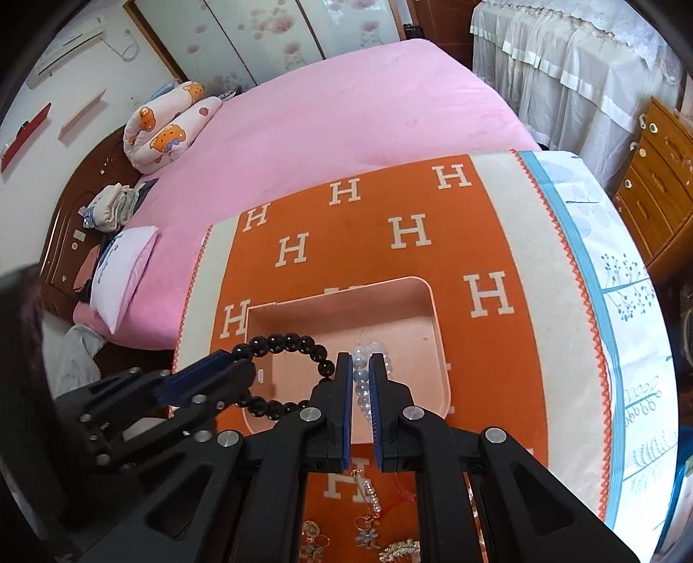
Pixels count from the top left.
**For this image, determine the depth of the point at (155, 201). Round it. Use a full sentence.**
The point at (155, 201) lies at roughly 106 centimeters from the camera.

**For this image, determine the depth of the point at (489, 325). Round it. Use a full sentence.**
The point at (489, 325) lies at roughly 27 centimeters from the camera.

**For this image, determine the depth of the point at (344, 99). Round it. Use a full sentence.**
The point at (344, 99) lies at roughly 86 centimeters from the camera.

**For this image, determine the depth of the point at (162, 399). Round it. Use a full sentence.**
The point at (162, 399) lies at roughly 11 centimeters from the camera.

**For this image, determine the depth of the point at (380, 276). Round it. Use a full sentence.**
The point at (380, 276) lies at roughly 33 centimeters from the camera.

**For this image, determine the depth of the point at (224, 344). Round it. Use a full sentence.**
The point at (224, 344) lies at roughly 35 centimeters from the camera.

